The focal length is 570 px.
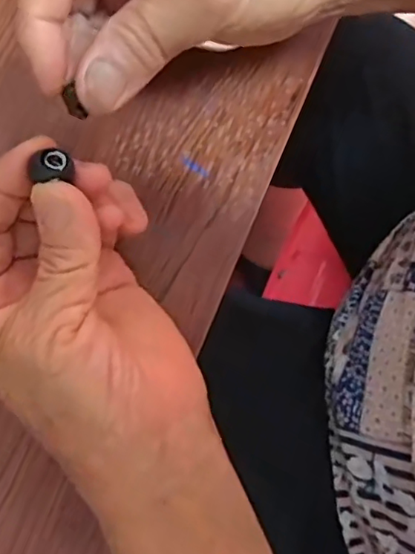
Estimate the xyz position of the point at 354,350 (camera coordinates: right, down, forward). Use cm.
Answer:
(8.3, 3.9, 36.5)

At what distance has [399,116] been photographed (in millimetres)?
451

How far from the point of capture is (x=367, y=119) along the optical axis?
0.455m

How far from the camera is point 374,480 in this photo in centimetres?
33.7

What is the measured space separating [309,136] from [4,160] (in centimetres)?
32.7

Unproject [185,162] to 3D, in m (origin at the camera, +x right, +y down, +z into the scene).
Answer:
(-0.011, -0.059, 0.285)

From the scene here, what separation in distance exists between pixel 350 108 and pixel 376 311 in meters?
0.177

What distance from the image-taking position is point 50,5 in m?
0.161

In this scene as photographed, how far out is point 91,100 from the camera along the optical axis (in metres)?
0.179

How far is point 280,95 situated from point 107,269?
0.139 m

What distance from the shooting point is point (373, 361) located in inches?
13.74

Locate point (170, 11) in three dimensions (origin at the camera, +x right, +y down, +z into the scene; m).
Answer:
(-0.011, -0.082, 0.166)

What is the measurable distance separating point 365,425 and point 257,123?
0.564 ft

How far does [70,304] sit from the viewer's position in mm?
187

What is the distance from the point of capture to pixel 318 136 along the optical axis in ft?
1.525

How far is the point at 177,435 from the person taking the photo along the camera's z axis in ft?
0.666

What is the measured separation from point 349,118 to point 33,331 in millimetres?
352

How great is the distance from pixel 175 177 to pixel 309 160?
221 mm
